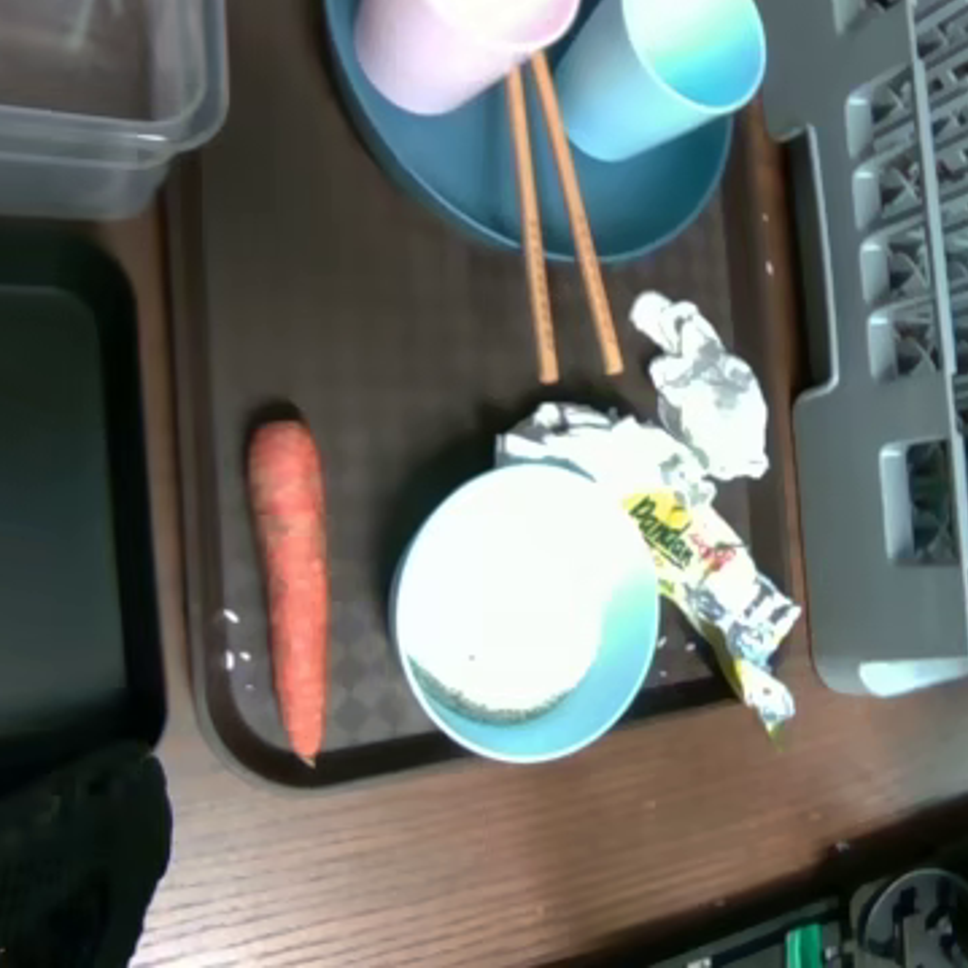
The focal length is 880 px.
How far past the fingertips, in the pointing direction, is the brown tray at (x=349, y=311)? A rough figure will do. 30 centimeters
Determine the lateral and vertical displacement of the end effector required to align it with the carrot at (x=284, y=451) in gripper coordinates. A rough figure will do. left: 11 centimeters, then down: 6 centimeters
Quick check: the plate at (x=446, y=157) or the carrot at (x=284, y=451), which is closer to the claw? the carrot
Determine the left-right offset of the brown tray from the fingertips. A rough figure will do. left: 10 centimeters
